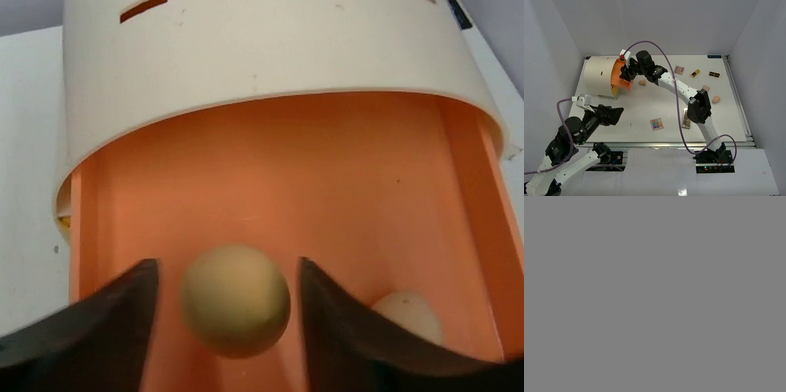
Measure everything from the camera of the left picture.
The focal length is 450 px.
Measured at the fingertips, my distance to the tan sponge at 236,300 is 1.5cm.
